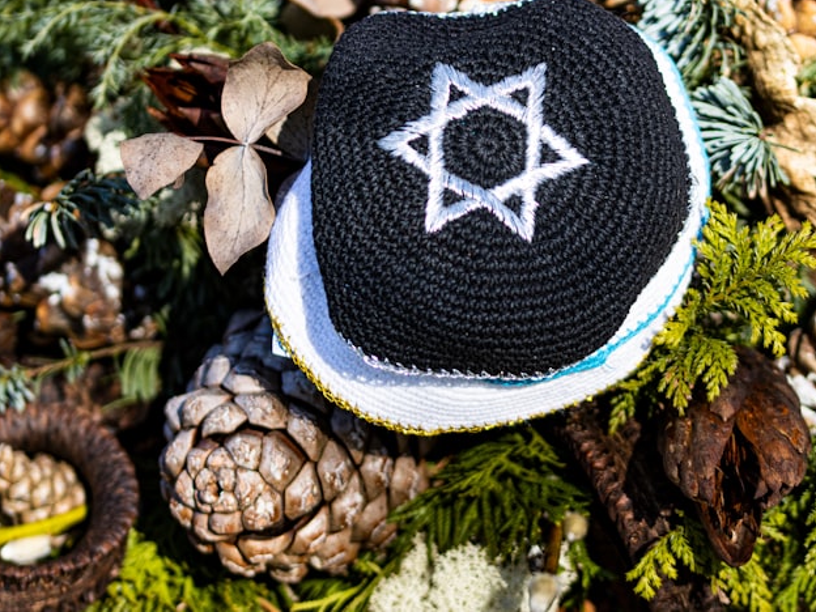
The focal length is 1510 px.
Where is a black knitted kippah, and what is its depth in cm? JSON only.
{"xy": [492, 186], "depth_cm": 53.1}
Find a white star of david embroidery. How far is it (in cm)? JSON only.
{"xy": [471, 190], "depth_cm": 53.1}
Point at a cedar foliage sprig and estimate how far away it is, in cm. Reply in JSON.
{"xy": [725, 310], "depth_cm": 60.3}
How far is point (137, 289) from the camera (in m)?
0.684
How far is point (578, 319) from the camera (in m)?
0.532
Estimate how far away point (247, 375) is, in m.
0.604
